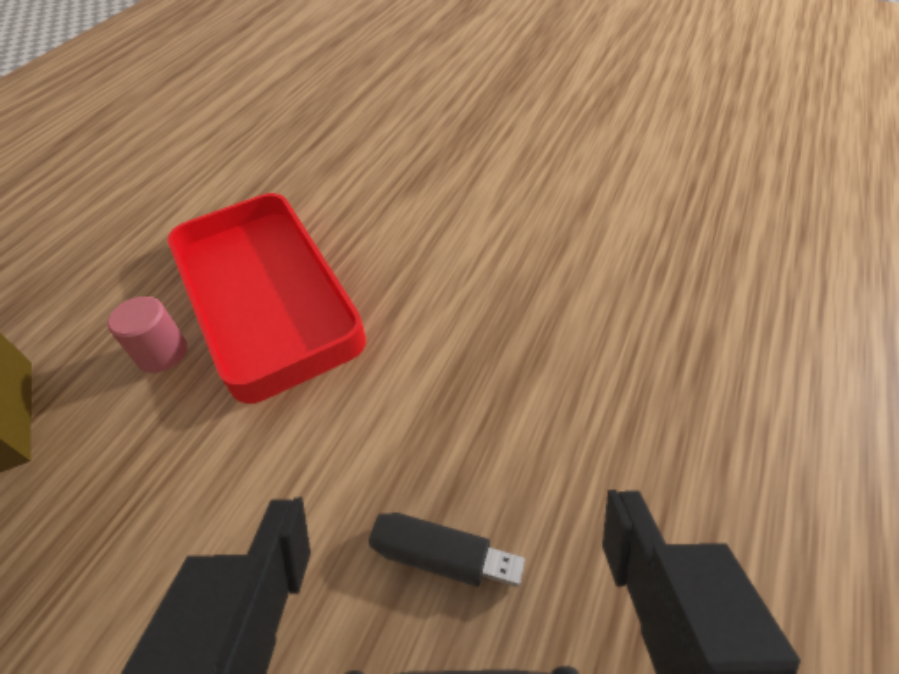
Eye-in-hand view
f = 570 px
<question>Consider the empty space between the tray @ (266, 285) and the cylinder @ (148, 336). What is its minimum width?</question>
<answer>Approximately 0.01 metres</answer>
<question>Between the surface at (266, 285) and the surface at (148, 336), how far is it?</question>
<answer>Approximately 0.06 metres</answer>
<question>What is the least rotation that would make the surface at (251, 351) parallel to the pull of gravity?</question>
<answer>Approximately 90 degrees</answer>
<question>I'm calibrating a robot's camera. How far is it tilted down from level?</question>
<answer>Approximately 51 degrees</answer>
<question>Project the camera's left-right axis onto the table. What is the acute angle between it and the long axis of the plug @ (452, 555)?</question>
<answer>Approximately 17 degrees</answer>
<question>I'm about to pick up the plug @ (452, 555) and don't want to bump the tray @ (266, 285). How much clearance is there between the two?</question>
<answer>Approximately 0.07 metres</answer>
